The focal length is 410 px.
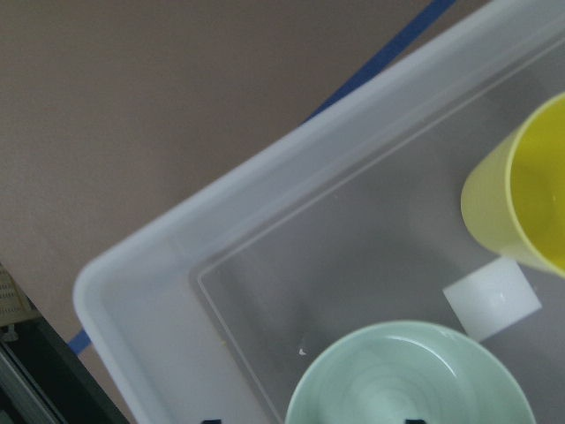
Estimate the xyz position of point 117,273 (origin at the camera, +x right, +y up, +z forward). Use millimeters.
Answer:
(-64, -23, 160)

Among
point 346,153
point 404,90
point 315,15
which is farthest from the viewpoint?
point 315,15

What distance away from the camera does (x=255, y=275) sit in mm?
249

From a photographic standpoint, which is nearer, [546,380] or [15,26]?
[546,380]

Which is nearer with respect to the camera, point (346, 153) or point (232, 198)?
point (232, 198)

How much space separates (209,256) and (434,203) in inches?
5.44

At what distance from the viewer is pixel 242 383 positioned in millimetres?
244

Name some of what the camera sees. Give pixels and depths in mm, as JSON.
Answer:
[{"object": "frosted white box", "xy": [160, 274], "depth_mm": 246}, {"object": "mint-green bowl", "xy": [410, 380], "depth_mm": 237}, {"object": "yellow cup", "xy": [521, 193], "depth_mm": 237}]

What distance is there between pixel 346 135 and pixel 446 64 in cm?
5.1

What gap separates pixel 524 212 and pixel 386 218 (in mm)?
79

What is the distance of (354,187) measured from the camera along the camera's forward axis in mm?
247

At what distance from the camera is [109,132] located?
26.4cm

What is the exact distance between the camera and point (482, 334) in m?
0.236

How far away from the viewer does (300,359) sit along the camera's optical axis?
24.3 cm

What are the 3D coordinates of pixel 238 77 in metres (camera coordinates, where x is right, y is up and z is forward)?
(-0.028, 0.087, 0.259)

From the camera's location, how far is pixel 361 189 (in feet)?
0.808

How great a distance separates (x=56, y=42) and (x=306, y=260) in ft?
0.714

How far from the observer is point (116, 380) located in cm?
15.0
